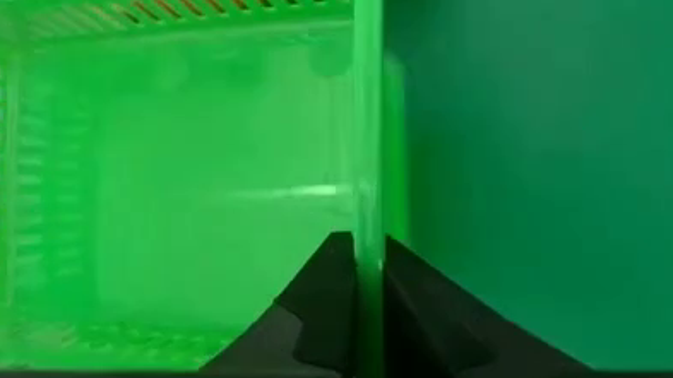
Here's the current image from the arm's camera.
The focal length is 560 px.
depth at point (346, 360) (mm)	64
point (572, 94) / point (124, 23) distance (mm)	172
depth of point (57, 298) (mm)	193
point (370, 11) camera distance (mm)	96
